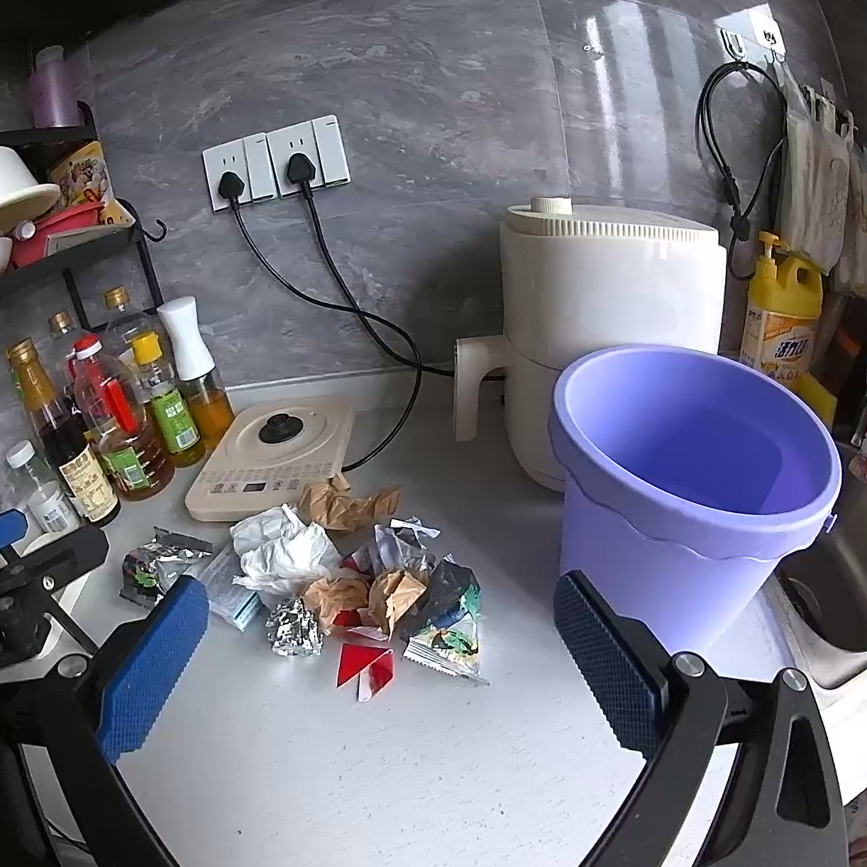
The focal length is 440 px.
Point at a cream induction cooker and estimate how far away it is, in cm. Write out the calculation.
Location: (272, 456)
Edge pixels: (198, 477), (351, 432)
Span in the image = sqrt((351 - 198)^2 + (477 - 432)^2) = 159 px
True span: about 18.9 cm
Depth = focal length * true span / span in the image = 440 * 18.9 / 159 = 52.3 cm
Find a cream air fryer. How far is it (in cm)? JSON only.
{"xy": [606, 319], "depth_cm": 28.5}
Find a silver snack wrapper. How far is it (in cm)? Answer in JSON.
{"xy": [155, 562], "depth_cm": 35.2}
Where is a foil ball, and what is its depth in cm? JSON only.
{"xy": [294, 626], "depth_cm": 28.6}
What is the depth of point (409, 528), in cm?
30.4
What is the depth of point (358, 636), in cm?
28.9
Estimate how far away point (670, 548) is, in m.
0.17
